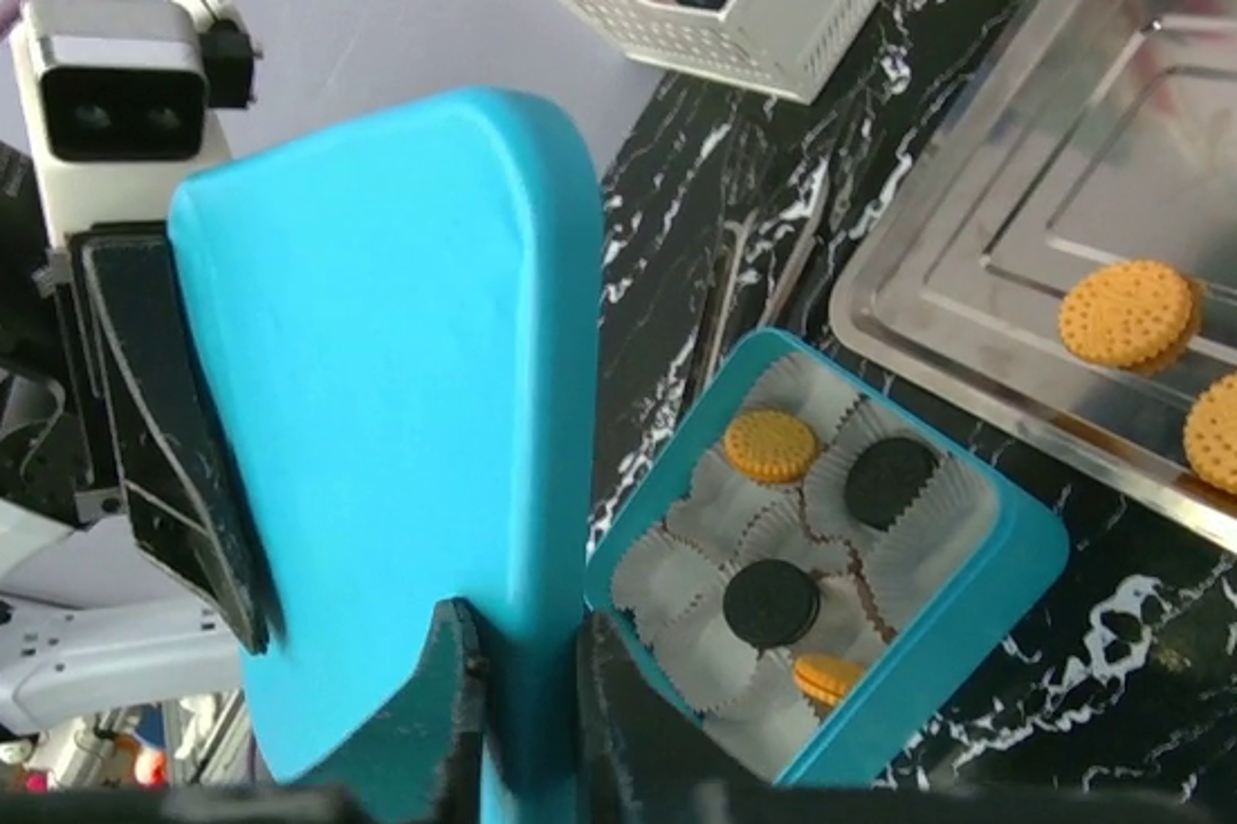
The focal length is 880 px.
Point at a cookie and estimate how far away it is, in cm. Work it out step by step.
Position in the image: (771, 602)
Opposite edges: (738, 637), (803, 571)
Size in pixels = √((803 − 738)² + (637 − 571)²) = 93 px
Real size ≈ 4.5 cm
Depth = focal length × real size ÷ size in pixels = 880 × 4.5 ÷ 93 = 42.6 cm
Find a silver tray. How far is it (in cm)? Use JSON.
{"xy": [1013, 171], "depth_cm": 43.5}
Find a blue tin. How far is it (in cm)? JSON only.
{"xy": [957, 643], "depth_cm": 36.1}
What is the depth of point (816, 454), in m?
0.466
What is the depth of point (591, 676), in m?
0.106
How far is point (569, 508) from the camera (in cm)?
12.1
